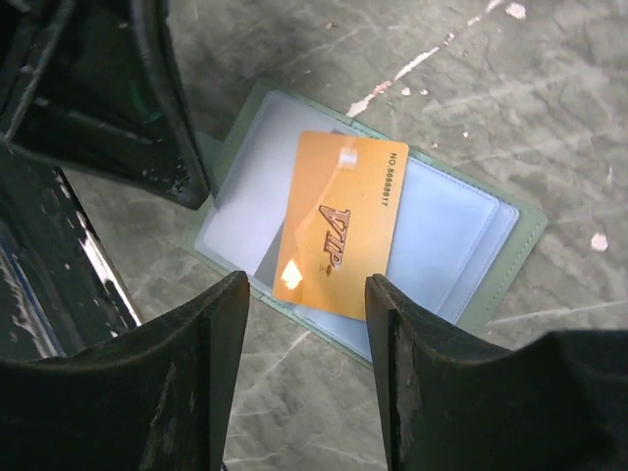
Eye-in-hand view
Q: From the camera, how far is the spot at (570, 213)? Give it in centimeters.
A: 17.2
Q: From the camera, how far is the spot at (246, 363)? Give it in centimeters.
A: 21.2
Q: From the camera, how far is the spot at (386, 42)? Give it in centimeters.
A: 19.2
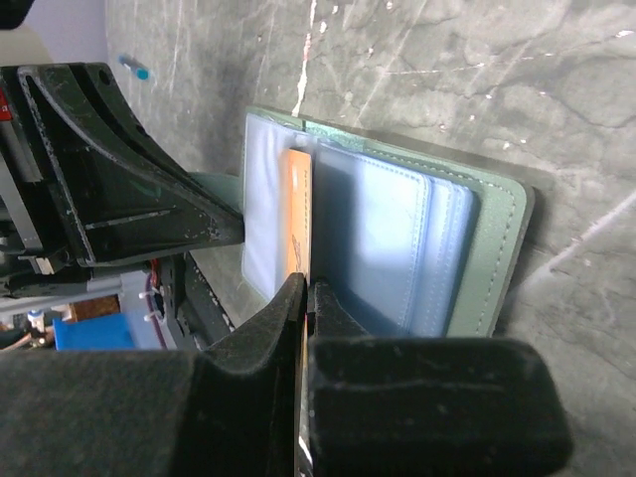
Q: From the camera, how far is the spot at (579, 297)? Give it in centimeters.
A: 8.9
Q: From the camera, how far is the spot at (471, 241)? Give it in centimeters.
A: 10.1
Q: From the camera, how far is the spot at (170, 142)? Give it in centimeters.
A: 34.2
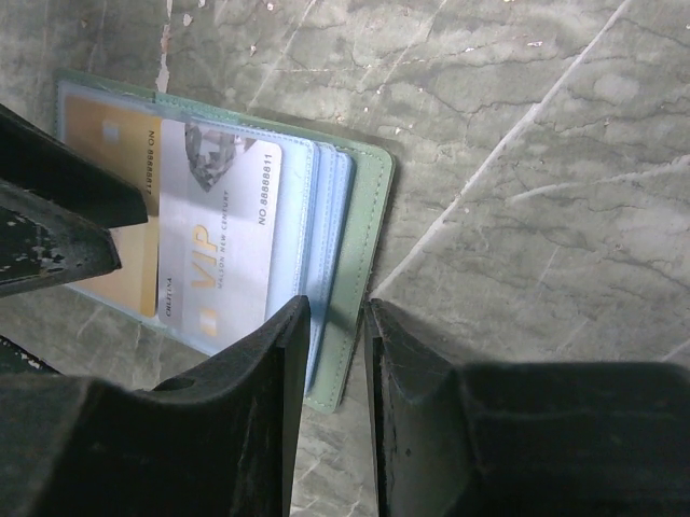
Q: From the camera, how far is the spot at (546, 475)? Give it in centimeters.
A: 2.9
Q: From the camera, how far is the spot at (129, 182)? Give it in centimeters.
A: 17.0
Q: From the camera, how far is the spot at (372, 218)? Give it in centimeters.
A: 14.0
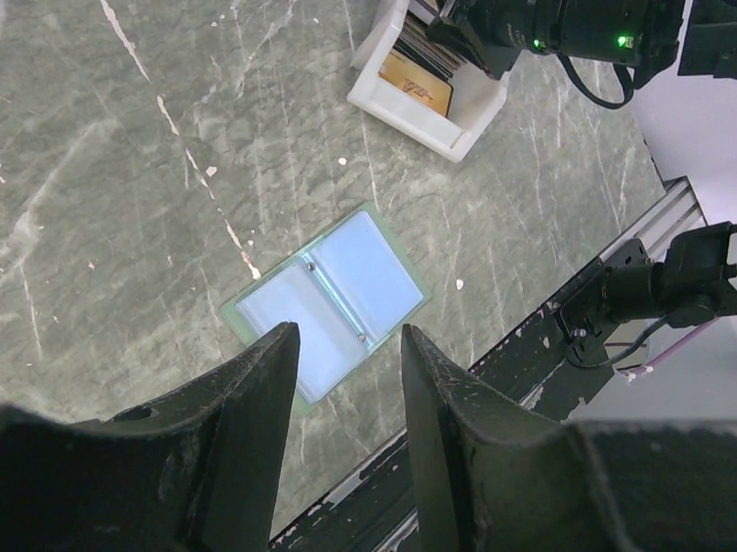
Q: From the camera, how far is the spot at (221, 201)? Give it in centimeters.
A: 33.5
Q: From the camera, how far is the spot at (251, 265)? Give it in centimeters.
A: 34.0
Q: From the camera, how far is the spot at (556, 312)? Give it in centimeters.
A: 49.2
